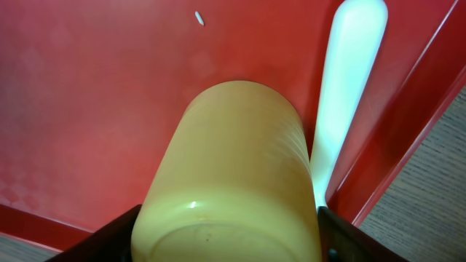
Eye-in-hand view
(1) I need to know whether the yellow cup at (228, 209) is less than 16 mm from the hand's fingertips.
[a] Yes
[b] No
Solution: b
